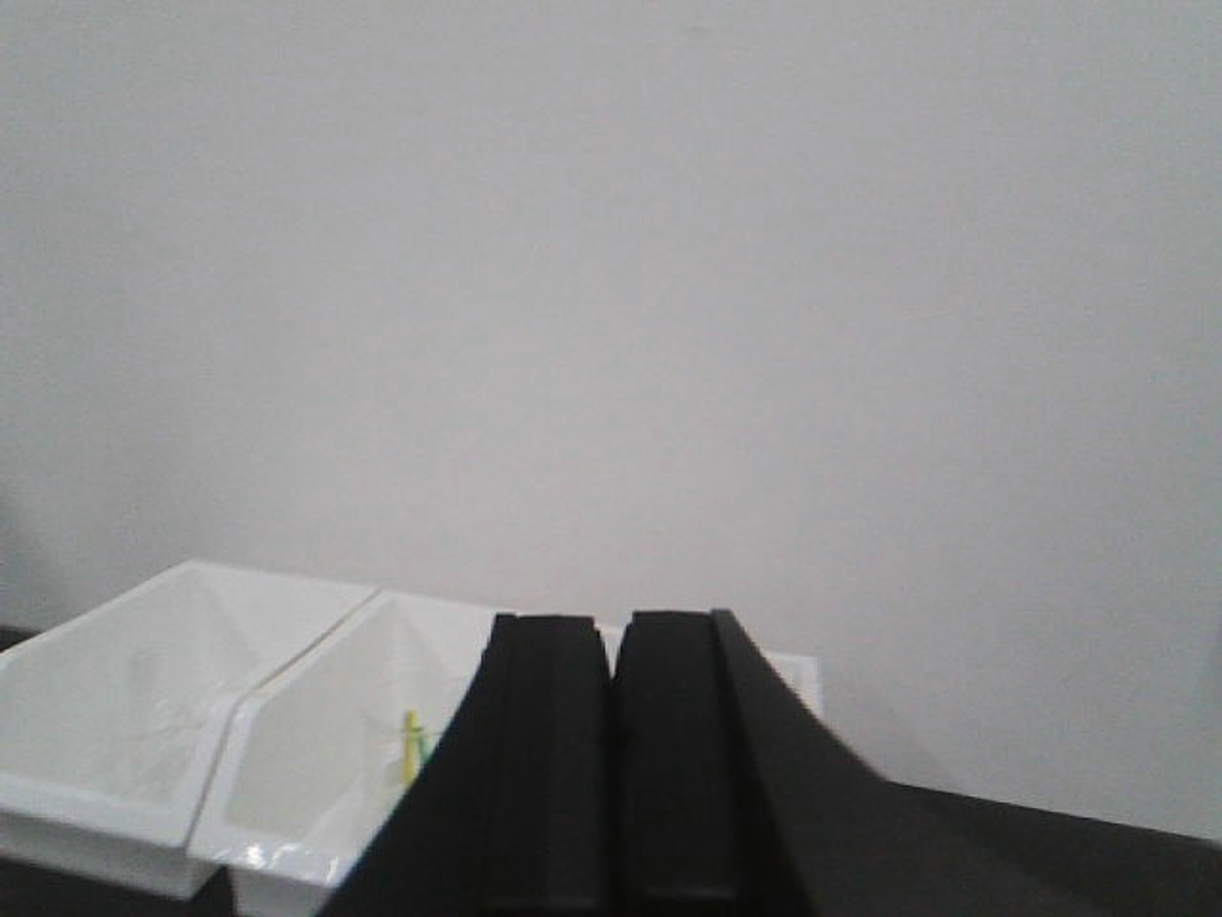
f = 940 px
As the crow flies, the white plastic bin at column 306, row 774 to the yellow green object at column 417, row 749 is 3.0 inches.
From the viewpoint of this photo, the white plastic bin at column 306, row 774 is 22.4 inches away.
